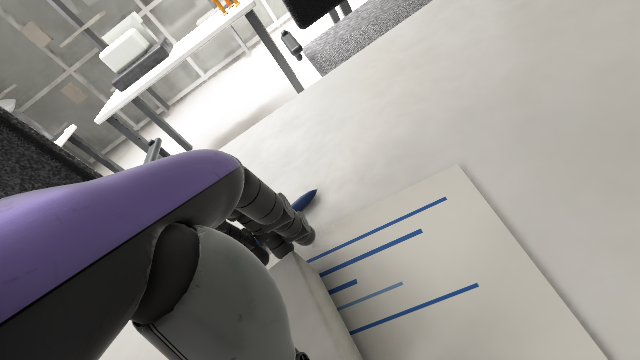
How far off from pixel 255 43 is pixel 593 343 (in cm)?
454.8

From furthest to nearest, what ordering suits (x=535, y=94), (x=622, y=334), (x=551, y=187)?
(x=535, y=94) → (x=551, y=187) → (x=622, y=334)

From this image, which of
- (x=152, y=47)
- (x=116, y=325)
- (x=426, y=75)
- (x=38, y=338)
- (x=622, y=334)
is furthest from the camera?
(x=152, y=47)

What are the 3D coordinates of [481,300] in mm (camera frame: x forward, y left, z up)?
(244, -126, -94)

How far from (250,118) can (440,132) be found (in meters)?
2.428

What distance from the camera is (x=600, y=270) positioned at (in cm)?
22.1

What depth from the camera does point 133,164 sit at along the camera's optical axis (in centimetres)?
351.6

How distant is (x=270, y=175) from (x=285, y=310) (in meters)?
0.385

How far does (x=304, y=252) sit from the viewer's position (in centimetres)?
36.9

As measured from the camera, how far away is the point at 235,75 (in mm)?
3702

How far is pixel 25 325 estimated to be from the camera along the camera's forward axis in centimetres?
6.9

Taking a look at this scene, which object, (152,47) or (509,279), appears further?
(152,47)

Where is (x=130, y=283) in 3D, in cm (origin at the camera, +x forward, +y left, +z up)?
(9.7, 5.9, -3.2)

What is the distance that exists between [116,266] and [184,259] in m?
0.025

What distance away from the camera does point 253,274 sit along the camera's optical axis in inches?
5.17

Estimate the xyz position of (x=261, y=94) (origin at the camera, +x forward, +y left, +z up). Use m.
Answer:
(2.876, 0.538, 0.786)

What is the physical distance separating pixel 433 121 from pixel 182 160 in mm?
333

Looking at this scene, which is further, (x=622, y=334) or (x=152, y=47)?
(x=152, y=47)

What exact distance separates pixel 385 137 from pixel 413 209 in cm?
13.6

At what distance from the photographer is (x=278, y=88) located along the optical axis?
9.050 feet

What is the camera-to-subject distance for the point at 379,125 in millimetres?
455

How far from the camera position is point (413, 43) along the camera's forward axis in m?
0.555

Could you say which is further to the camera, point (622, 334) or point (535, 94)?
point (535, 94)
